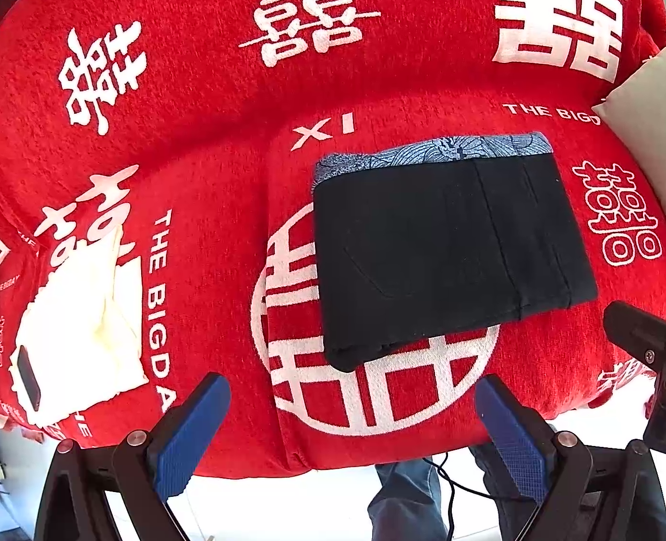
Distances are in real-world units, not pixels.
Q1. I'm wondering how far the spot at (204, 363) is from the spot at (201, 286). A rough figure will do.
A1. 10 cm.

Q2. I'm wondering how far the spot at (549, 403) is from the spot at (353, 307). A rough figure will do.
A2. 27 cm.

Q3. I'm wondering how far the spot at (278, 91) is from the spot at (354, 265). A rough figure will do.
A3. 31 cm.

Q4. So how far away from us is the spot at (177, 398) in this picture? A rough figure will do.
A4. 32 cm.

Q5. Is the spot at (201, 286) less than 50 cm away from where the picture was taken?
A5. Yes.

